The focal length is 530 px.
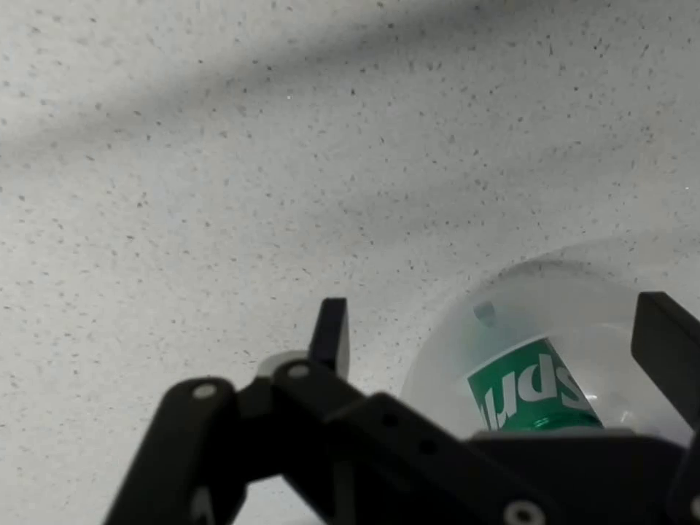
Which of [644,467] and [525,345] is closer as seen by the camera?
[644,467]

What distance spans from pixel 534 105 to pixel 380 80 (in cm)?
8.3

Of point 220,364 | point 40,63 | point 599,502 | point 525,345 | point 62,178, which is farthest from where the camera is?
point 220,364

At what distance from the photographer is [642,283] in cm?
35.0

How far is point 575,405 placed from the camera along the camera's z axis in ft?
0.871

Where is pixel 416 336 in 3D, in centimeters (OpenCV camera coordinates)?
(4.4, 4.9, 35.0)

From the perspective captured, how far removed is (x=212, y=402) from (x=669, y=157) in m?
0.299

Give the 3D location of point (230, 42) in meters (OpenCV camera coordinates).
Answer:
(-0.052, -0.096, 0.237)

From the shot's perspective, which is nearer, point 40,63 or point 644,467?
point 644,467

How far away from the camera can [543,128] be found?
0.277m

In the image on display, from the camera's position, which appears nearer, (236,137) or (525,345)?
(236,137)

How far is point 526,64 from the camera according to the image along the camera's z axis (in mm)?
257

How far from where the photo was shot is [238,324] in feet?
1.066

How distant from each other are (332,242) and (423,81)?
0.328 feet

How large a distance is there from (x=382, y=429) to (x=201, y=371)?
0.276 meters

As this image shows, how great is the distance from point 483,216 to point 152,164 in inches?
7.00

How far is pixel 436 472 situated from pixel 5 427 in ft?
1.170

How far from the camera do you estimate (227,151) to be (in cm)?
26.4

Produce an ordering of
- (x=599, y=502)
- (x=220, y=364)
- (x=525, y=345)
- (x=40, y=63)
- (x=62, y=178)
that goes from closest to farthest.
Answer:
(x=599, y=502) < (x=40, y=63) < (x=62, y=178) < (x=525, y=345) < (x=220, y=364)

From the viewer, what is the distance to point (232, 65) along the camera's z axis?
0.794ft

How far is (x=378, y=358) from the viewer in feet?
1.170

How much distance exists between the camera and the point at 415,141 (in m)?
0.273

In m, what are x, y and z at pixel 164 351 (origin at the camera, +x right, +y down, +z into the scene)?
(-0.110, 0.053, 0.329)
